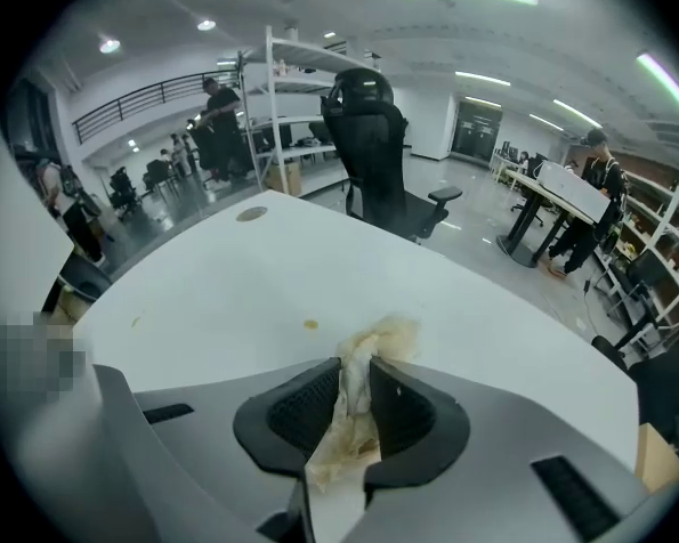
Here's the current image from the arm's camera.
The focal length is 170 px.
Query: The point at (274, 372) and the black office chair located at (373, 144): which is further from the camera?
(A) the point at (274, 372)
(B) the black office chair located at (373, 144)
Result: (B)
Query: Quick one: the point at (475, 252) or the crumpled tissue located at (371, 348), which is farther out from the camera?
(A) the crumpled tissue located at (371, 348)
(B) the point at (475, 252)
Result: (B)
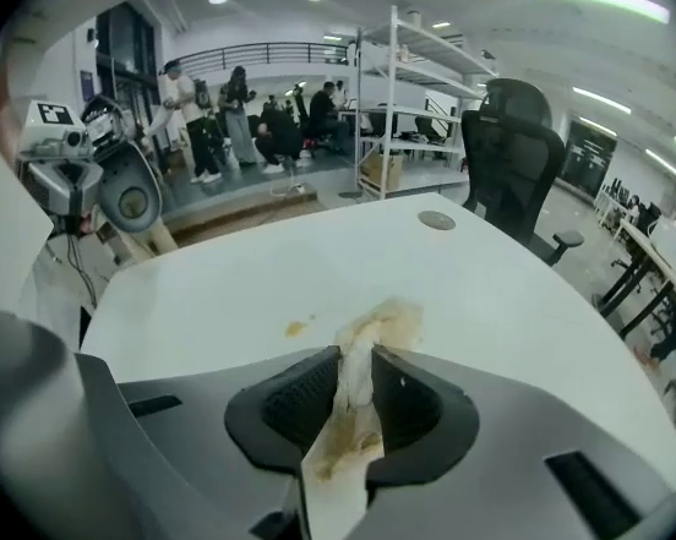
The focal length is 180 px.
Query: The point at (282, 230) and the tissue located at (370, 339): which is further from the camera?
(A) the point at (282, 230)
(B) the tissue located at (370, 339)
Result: (A)
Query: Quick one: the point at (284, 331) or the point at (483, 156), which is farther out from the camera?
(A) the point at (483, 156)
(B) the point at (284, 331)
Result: (A)
